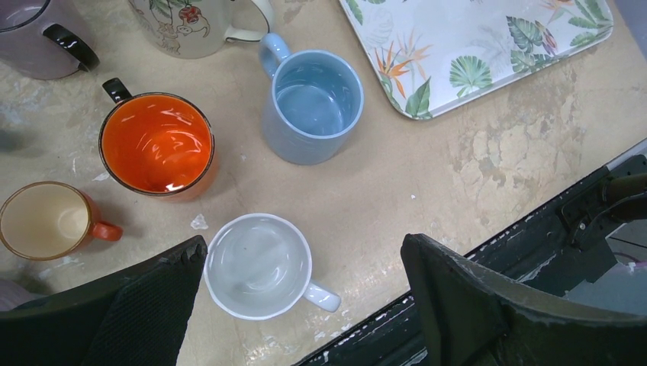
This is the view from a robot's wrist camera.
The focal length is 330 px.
measured fingertip distance to the orange mug at (50, 215) = 28.1 cm
the white mug at (259, 258) side-to-side offset relative to the gripper = left: 6.6 cm
the looped handle at (275, 52) distance (gripper tips) = 23.7 cm
end effector to the blue mug at (315, 98) axial = 26.0 cm
the white mug at (259, 258) depth along approach from the gripper tips = 9.8 cm
